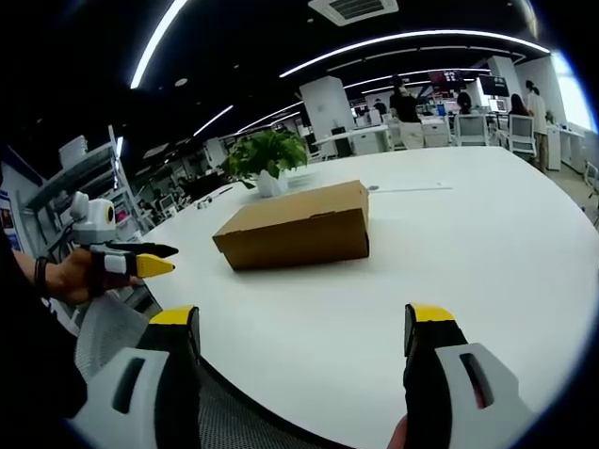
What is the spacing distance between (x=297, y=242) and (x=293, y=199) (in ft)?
0.400

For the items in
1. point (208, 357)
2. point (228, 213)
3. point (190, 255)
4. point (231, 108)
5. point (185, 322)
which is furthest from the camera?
point (231, 108)

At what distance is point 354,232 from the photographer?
30.0 centimetres

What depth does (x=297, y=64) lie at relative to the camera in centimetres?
325.6

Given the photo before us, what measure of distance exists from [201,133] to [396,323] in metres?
6.576

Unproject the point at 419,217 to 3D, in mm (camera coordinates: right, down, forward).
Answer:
(251, -13, 362)

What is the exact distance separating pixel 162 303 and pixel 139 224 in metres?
1.915

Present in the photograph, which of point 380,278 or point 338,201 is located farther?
point 338,201

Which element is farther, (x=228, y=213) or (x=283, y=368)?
(x=228, y=213)

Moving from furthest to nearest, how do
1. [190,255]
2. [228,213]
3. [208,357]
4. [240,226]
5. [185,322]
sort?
[228,213] → [190,255] → [240,226] → [208,357] → [185,322]

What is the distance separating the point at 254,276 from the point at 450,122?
11.359 ft

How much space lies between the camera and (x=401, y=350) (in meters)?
0.159

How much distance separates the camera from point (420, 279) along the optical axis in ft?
0.767

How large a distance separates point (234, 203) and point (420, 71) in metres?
6.064

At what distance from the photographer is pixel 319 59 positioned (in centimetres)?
306.0

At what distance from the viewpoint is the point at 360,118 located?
4.928 meters

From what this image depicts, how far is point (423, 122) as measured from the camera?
2112 mm

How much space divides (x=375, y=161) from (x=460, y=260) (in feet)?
2.476

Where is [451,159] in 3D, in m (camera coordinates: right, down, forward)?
(0.617, -0.261, 0.600)

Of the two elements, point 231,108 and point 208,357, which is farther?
point 231,108

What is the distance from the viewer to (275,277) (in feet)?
1.163

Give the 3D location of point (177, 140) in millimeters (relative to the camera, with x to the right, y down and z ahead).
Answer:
(-3747, -2557, 4866)

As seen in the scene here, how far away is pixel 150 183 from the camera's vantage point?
469.9 centimetres
